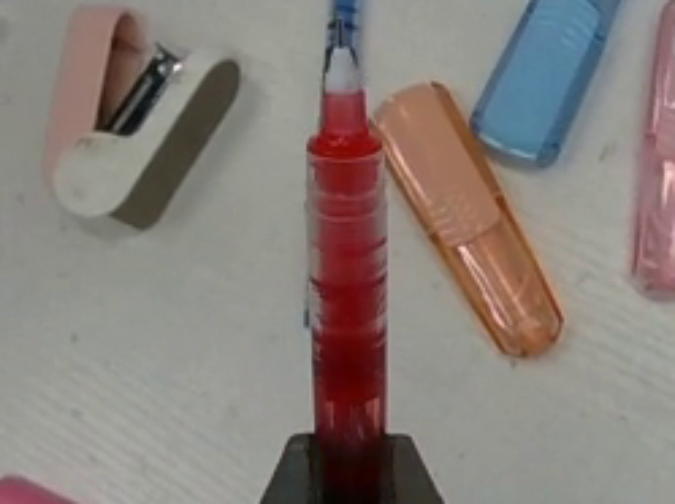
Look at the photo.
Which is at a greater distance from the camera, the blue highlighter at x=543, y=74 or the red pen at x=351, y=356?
The blue highlighter.
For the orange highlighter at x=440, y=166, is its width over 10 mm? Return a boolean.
True
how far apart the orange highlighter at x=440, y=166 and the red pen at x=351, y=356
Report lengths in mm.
180 mm.
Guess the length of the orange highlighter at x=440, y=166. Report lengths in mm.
84 mm.
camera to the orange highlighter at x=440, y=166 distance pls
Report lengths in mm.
305 mm.
